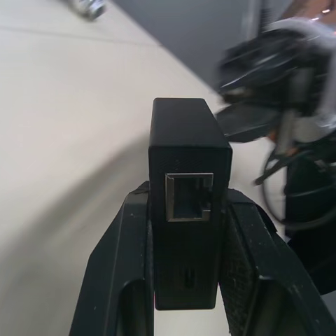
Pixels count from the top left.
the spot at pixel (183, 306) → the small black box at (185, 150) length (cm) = 5.1
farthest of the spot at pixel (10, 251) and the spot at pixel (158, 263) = spot at pixel (10, 251)
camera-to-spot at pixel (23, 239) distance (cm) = 14.2
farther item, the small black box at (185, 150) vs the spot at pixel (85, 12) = spot at pixel (85, 12)
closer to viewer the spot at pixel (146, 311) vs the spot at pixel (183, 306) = spot at pixel (146, 311)
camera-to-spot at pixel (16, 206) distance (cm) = 15.2
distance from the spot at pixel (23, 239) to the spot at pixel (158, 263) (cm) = 9.7
